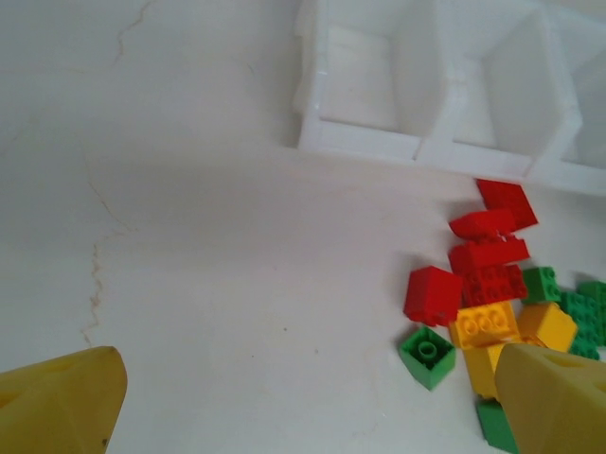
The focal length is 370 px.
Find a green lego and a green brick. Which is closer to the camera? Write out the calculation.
Green lego: pixel (428, 355), depth ≈ 28.8 cm
Green brick: pixel (540, 279), depth ≈ 33.2 cm
Depths: 28.8 < 33.2
Answer: green lego
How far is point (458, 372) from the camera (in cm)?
31.4
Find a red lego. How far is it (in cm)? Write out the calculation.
Pixel: (432, 305)
Endpoints: (428, 324), (439, 269)
Size in the image = √((439 − 428)² + (324 − 269)²) = 56 px
Actual size ≈ 4.7 cm
Distance = focal length × actual size / size in the image = 370 × 4.7 / 56 = 31.1 cm
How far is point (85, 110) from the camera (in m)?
0.291
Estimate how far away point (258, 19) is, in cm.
36.2
